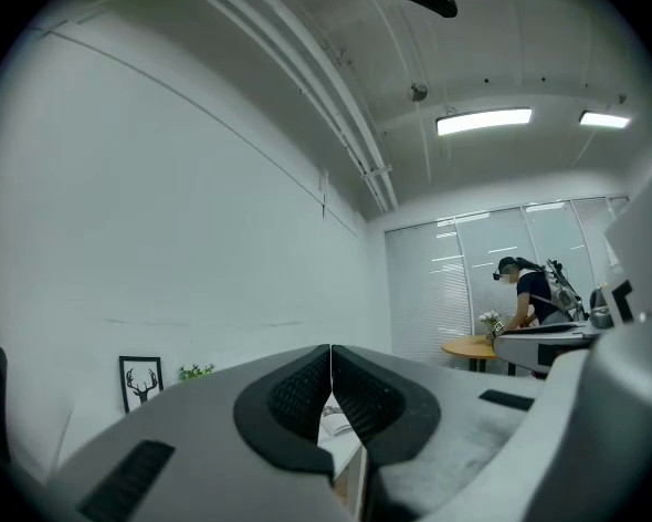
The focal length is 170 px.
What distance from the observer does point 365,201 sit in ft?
9.640

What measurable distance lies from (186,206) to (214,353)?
654 millimetres

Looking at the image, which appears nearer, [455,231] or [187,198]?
[187,198]

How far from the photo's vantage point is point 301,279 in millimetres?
1177

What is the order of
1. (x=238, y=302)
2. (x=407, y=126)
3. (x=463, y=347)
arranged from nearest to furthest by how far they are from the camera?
(x=238, y=302) < (x=463, y=347) < (x=407, y=126)

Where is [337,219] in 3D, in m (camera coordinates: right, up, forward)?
(0.129, 0.469, 1.850)

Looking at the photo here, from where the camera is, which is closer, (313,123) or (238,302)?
(238,302)

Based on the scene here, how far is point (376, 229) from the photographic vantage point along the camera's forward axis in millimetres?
2697

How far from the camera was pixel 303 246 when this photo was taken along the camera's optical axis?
1258mm

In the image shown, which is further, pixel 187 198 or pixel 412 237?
pixel 412 237

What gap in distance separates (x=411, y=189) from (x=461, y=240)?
1.188 metres

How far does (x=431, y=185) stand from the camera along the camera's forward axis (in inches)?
94.12

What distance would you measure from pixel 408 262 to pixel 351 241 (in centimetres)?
94.0

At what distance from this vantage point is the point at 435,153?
2.373m

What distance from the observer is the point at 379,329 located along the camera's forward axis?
2266 millimetres

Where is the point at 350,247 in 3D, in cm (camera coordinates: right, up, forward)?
(30.7, 17.2, 204.7)

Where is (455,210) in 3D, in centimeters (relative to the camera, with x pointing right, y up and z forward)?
(197.1, 77.9, 210.6)

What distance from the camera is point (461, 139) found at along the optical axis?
2.140m

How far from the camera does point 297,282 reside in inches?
44.91

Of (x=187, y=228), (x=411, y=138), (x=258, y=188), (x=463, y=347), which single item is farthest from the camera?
(x=411, y=138)

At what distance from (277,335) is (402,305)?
189.9cm

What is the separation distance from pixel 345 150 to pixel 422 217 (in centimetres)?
166.4

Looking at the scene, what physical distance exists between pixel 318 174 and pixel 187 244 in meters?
1.517
